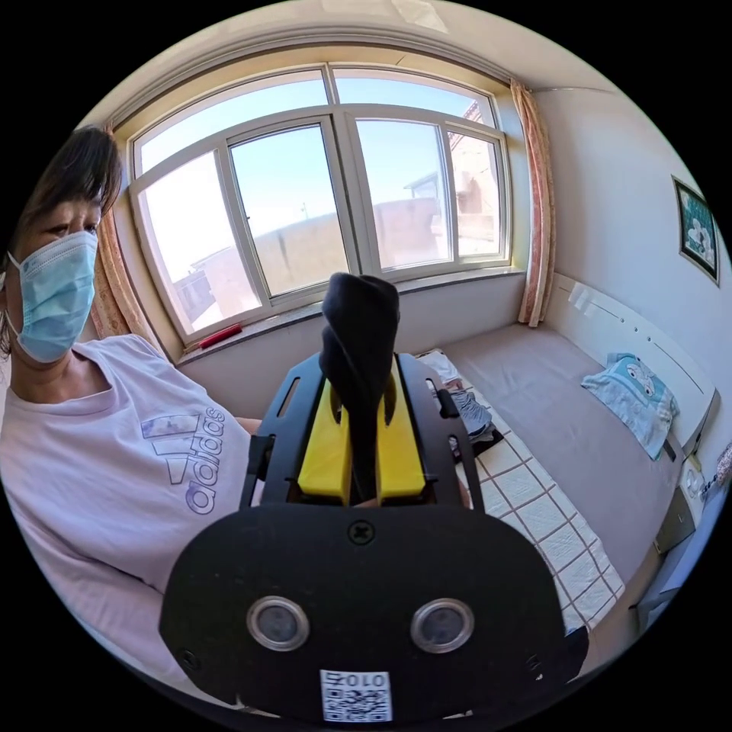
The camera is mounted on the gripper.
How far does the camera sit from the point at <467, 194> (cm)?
131.6 centimetres
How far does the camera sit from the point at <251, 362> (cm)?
131.5 centimetres
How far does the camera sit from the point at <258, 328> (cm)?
127.0 centimetres
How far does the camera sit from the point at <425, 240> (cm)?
148.1 centimetres
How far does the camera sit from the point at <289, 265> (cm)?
132.8 centimetres
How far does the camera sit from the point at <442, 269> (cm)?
157.7 centimetres
